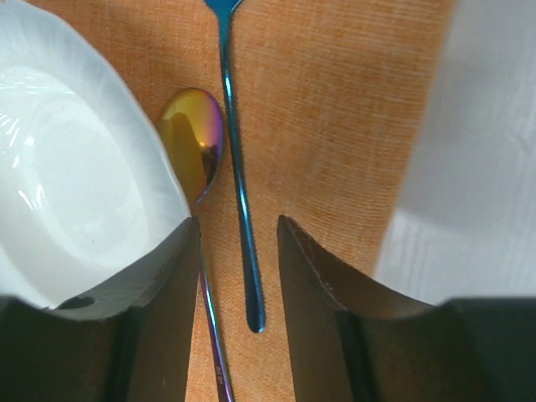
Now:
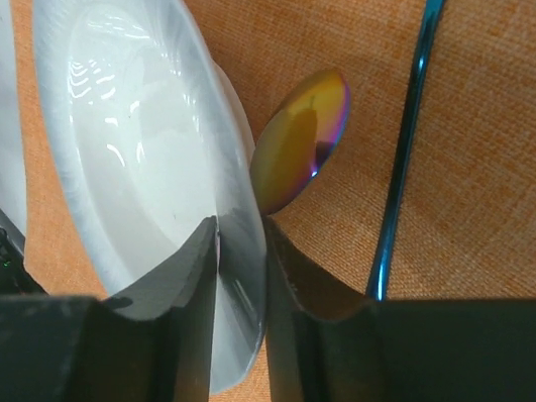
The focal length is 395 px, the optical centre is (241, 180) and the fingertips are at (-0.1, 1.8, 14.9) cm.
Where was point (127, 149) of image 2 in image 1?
[35, 192]
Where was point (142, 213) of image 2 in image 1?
[55, 246]
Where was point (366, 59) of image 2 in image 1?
[196, 77]
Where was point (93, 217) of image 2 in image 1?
[8, 269]
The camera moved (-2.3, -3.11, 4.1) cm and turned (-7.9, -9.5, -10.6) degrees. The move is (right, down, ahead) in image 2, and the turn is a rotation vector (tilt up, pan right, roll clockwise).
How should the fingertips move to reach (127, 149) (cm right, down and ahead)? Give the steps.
Same point in image 1: (35, 192)
Lens distortion: small
With the camera's turn undone = (35, 192) rotated by (7.9, 9.5, 10.6) degrees = (116, 108)
Parallax in y = 108 - 149 = -41 px
Pixels from centre = 108 - 180 = -72 px
Depth = (focal length * move down - pixels from centre * move ahead) / parallax = (395 * (-3.11) - (-72) * 4.1) / (-41) = (-1228.45 - (-295.2)) / (-41) = -933.25 / (-41) = 22.8 cm
Right of the camera = (x - centre x) * depth / focal length = (127 - 241) * 22.8 / 395 = -6.6 cm
Down from the camera = (y - centre y) * depth / focal length = (149 - 180) * 22.8 / 395 = -1.8 cm
Offset = (right, down, depth) - fingertips = (-6.6, -1.8, 22.8) - (-0.1, 1.8, 14.9) = (-6.5, -3.6, 7.9) cm
Would the fingertips close on that exact spot? no
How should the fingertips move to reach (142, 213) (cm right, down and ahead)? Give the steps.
Same point in image 1: (55, 246)
Lens distortion: small
With the camera's turn undone = (55, 246) rotated by (7.9, 9.5, 10.6) degrees = (127, 162)
Parallax in y = 162 - 213 = -51 px
Pixels from centre = 162 - 180 = -18 px
Depth = (focal length * move down - pixels from centre * move ahead) / parallax = (395 * (-3.11) - (-18) * 4.1) / (-51) = (-1228.45 - (-73.8)) / (-51) = -1154.65 / (-51) = 22.6 cm
Right of the camera = (x - centre x) * depth / focal length = (142 - 241) * 22.6 / 395 = -5.7 cm
Down from the camera = (y - centre y) * depth / focal length = (213 - 180) * 22.6 / 395 = 1.9 cm
Offset = (right, down, depth) - fingertips = (-5.7, 1.9, 22.6) - (-0.1, 1.8, 14.9) = (-5.6, 0.1, 7.7) cm
Would the fingertips close on that exact spot? no
